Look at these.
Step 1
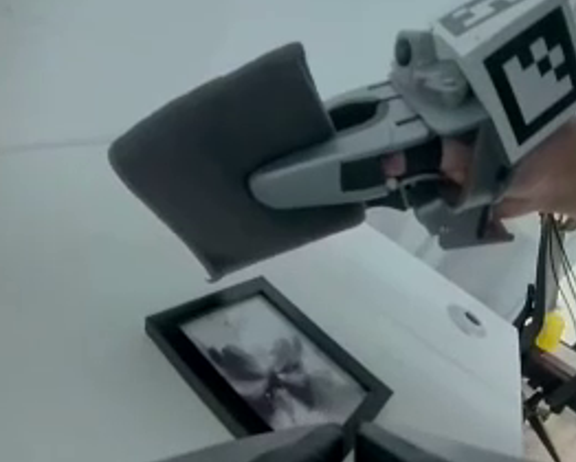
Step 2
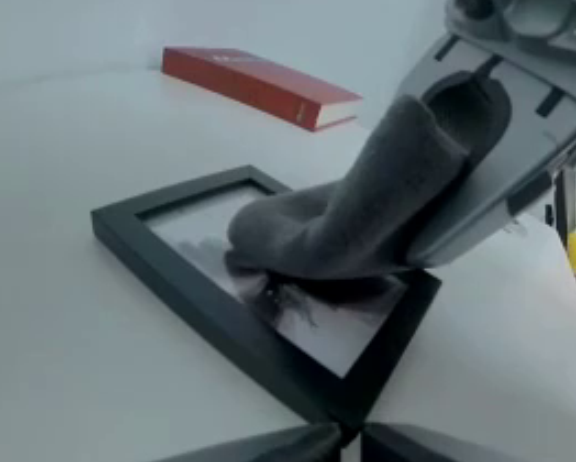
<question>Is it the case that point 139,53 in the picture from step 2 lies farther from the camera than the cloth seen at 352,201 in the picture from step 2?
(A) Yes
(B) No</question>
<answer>A</answer>
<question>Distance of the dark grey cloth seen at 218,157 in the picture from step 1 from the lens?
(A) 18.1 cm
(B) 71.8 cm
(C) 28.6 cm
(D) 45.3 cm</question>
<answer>A</answer>
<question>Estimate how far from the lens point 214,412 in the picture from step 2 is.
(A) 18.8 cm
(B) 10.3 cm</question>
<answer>B</answer>
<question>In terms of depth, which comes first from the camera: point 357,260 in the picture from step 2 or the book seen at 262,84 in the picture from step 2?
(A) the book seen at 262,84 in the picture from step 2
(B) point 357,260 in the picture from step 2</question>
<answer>B</answer>
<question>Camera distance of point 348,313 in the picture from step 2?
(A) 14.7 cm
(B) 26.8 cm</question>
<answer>A</answer>
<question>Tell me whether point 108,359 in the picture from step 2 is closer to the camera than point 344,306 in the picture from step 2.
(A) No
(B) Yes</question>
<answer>B</answer>
